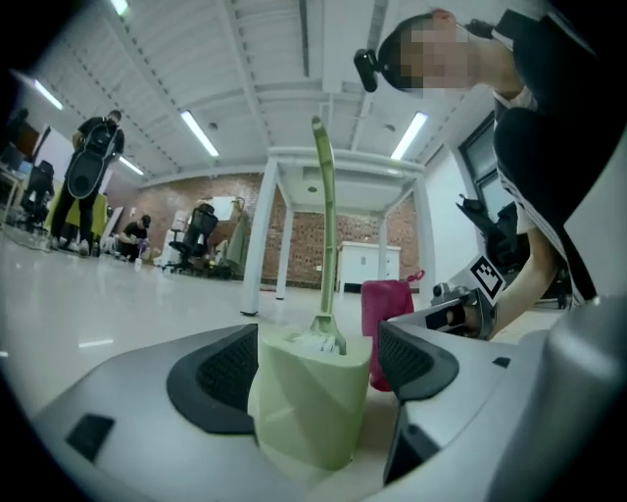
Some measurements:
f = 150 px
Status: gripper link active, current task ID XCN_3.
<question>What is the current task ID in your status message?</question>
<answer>XCN_3</answer>
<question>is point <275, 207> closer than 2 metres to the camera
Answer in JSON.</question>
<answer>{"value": false}</answer>
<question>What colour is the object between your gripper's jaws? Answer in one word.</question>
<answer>Green</answer>
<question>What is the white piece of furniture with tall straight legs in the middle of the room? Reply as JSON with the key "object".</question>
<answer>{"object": "table"}</answer>
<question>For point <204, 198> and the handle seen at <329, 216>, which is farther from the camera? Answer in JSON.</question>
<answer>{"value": "point <204, 198>"}</answer>
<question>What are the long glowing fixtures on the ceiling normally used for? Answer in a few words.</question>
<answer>Lighting the room</answer>
